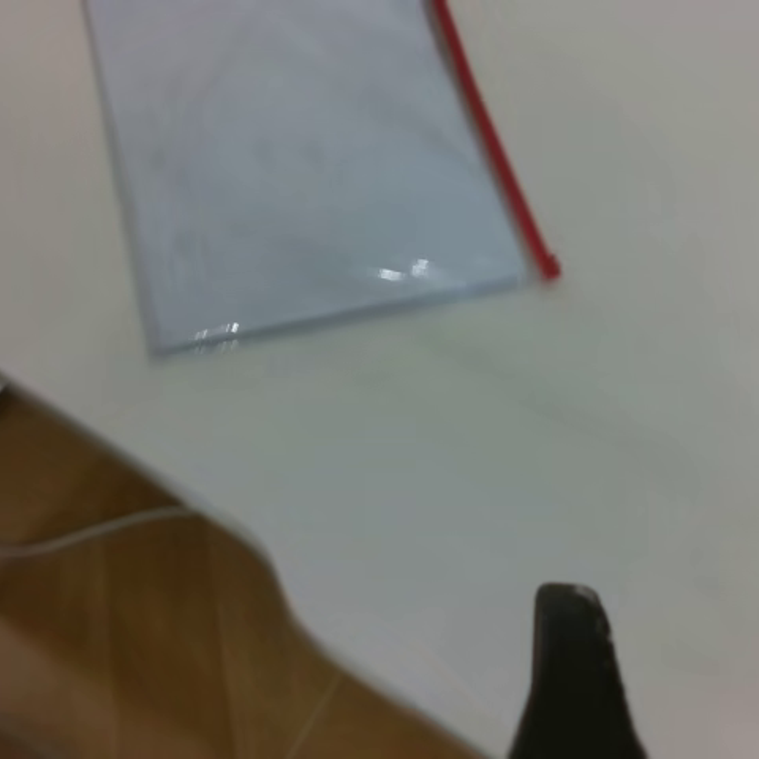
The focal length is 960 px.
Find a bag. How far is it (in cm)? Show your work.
Location: (290, 174)
Edge pixels: (117, 179), (485, 109)
Size in pixels = √((485 - 117)² + (179 - 109)²) = 375 px
True size ≈ 23.3 cm
Distance = focal length · true size / size in pixels = 960 · 23.3 / 375 = 59.6 cm
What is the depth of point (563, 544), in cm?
49.0
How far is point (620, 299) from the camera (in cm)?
56.4
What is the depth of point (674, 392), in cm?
53.8
